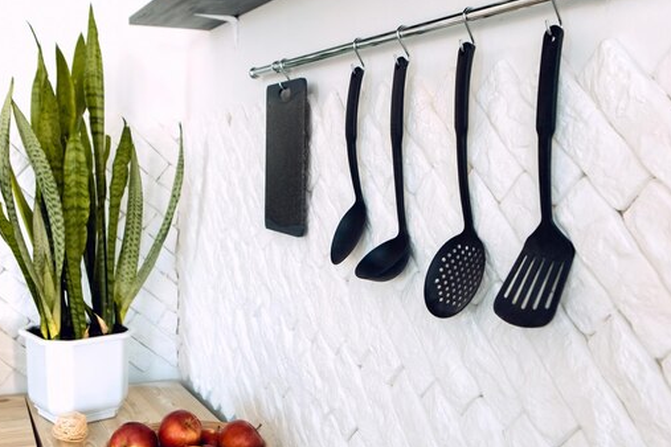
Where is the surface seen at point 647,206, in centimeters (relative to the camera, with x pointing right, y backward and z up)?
(28, -69, 1)

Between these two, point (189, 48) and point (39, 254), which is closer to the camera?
point (39, 254)

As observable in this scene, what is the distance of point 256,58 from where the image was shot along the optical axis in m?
1.55

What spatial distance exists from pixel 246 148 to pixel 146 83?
536 millimetres

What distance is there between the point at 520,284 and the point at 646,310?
13 cm

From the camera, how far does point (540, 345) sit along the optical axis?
0.82 m

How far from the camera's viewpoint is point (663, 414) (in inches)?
26.6

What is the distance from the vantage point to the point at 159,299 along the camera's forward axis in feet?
6.62

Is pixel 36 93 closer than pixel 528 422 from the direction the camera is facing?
No

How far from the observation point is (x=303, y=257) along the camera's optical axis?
135 cm

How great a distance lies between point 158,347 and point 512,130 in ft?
4.65

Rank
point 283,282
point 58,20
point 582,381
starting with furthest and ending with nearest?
point 58,20, point 283,282, point 582,381

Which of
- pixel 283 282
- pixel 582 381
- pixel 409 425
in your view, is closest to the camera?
pixel 582 381

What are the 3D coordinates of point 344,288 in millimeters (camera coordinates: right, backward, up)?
(15, -1215, -103)

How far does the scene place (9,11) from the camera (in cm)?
182

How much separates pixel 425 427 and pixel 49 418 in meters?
0.97

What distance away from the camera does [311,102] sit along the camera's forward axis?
4.25 feet

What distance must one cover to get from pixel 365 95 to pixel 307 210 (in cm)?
27

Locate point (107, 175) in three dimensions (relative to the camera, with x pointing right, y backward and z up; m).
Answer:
(-0.56, -1.92, 0.12)

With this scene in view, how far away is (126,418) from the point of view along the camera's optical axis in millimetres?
1673

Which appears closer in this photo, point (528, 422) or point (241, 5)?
point (528, 422)

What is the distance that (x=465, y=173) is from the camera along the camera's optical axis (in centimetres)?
88

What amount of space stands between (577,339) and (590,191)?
5.8 inches
